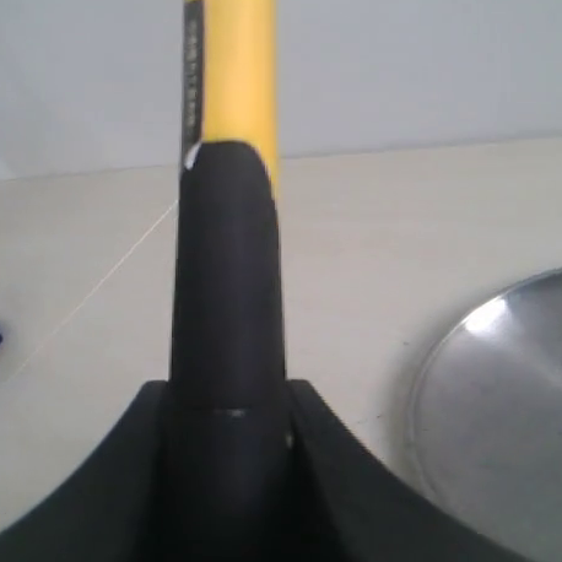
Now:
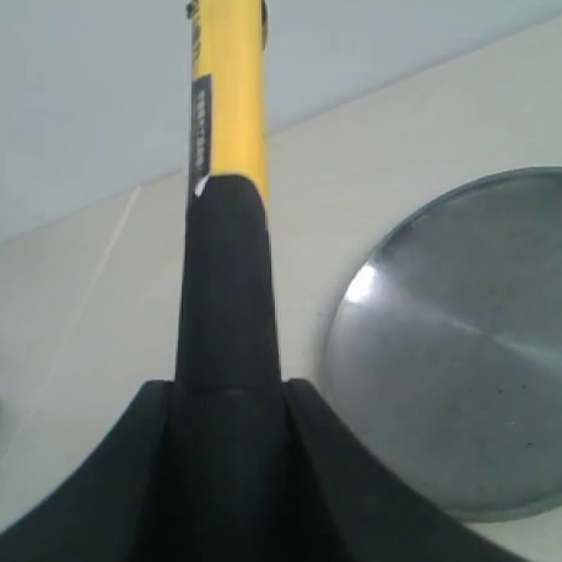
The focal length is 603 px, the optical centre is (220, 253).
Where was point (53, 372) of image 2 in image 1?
[78, 314]
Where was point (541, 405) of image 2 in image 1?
out of view
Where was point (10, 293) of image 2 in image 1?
[44, 226]
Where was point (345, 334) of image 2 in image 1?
[441, 371]
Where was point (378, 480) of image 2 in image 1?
on the gripper
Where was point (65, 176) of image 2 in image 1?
[143, 131]
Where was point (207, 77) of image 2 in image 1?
moved
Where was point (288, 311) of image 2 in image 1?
[369, 330]
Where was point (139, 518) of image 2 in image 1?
on the gripper
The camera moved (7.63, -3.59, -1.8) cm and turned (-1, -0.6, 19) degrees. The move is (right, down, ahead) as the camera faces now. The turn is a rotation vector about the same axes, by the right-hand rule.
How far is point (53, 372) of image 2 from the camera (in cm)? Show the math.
Match in image 1: (78, 314)
Lens distortion: small
Without the rotation = (78, 314) rotated by (1, 0.6, -19) degrees = (111, 345)
Shift in x = 111 - 53 = 58 px
Pixels from centre = 111 - 220 = -109 px
Depth = (focal length × move right - pixels from centre × move ahead) / shift = (603 × 7.63 - (-109) × (-1.8)) / 58 = (4600.89 - 196.2) / 58 = 4404.69 / 58 = 75.9 cm
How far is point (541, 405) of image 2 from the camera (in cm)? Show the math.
Match in image 1: out of view, so can't triangulate
Estimated depth ≈ 29.7 cm
